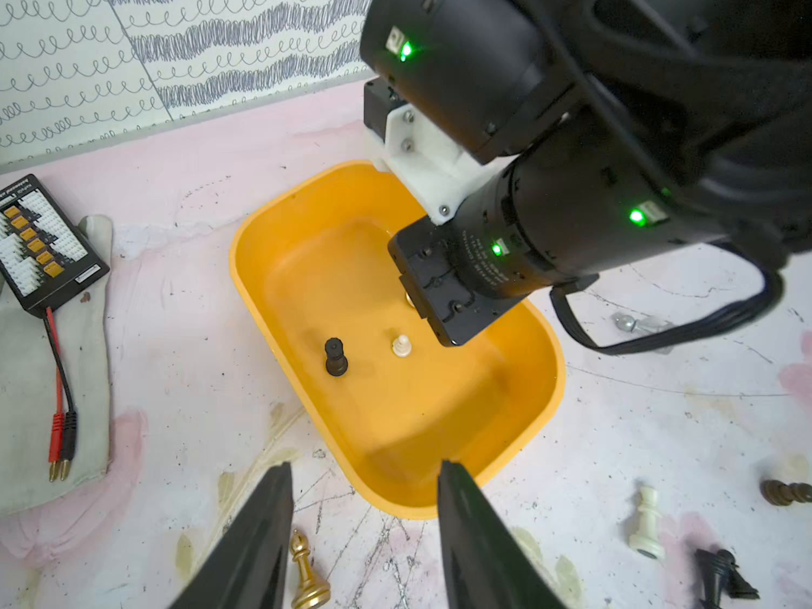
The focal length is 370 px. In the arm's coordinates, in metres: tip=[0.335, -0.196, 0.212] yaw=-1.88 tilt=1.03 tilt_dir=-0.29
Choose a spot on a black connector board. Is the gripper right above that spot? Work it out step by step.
Black connector board: pixel (35, 242)
Spot straight below the gripper: (375, 504)
Gap right in the image ≈ -0.308 m
Gap up in the image ≈ 0.198 m
Image right, in the arm's axes = (cos(yaw), sin(yaw)) = (cos(-1.88), sin(-1.88)) = (-0.304, -0.953)
Image up, in the arm's axes = (-sin(yaw), cos(yaw)) = (0.953, -0.304)
Move = gap right × image right + gap up × image up = -0.308 × (-0.304, -0.953) + 0.198 × (0.953, -0.304) = (0.282, 0.233) m
Target = tip + move = (0.335, -0.196) + (0.282, 0.233) = (0.617, 0.037) m
Length of the move = √(0.282² + 0.233²) = 0.366 m
Lined up (within 0.02 m)? 0.366 ≥ 0.02, so no
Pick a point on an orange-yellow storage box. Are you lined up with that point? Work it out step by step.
Orange-yellow storage box: pixel (414, 419)
Spot straight below the gripper: (375, 504)
Gap right in the image ≈ 0.030 m
Gap up in the image ≈ 0.056 m
Image right, in the arm's axes = (cos(yaw), sin(yaw)) = (cos(-1.88), sin(-1.88)) = (-0.304, -0.953)
Image up, in the arm's axes = (-sin(yaw), cos(yaw)) = (0.953, -0.304)
Move = gap right × image right + gap up × image up = 0.030 × (-0.304, -0.953) + 0.056 × (0.953, -0.304) = (0.044, -0.046) m
Target = tip + move = (0.335, -0.196) + (0.044, -0.046) = (0.379, -0.242) m
Length of the move = √(0.044² + (-0.046)²) = 0.064 m
Lined up (within 0.02 m)? 0.064 ≥ 0.02, so no
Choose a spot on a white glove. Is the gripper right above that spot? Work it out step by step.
White glove: pixel (20, 358)
Spot straight below the gripper: (375, 504)
Gap right in the image ≈ -0.288 m
Gap up in the image ≈ 0.100 m
Image right, in the arm's axes = (cos(yaw), sin(yaw)) = (cos(-1.88), sin(-1.88)) = (-0.304, -0.953)
Image up, in the arm's axes = (-sin(yaw), cos(yaw)) = (0.953, -0.304)
Move = gap right × image right + gap up × image up = -0.288 × (-0.304, -0.953) + 0.100 × (0.953, -0.304) = (0.183, 0.244) m
Target = tip + move = (0.335, -0.196) + (0.183, 0.244) = (0.518, 0.048) m
Length of the move = √(0.183² + 0.244²) = 0.305 m
Lined up (within 0.02 m)? 0.305 ≥ 0.02, so no
